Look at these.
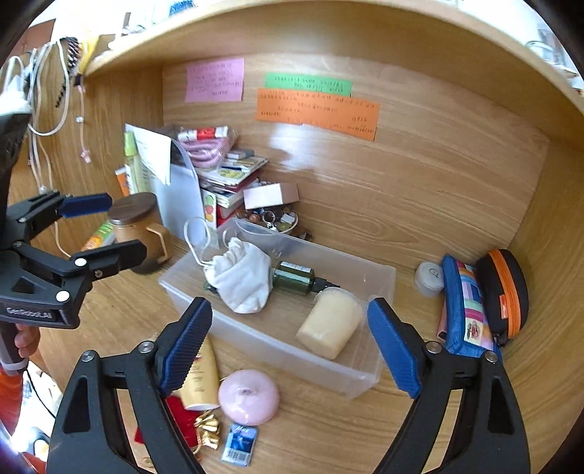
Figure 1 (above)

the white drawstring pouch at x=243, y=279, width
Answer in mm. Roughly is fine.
Roughly 84 mm.
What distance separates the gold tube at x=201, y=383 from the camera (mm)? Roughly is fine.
The gold tube at x=201, y=383 sits about 188 mm away.
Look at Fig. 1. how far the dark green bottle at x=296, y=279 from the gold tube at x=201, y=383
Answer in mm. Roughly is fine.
It comes to 183 mm.
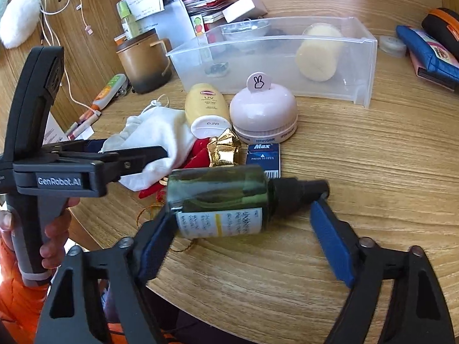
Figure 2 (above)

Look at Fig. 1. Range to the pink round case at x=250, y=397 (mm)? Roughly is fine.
Estimated at 173 mm.
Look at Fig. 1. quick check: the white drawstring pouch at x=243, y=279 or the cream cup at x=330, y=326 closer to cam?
That's the cream cup.
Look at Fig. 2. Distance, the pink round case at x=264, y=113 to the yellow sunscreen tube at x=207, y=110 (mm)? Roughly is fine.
About 55 mm.
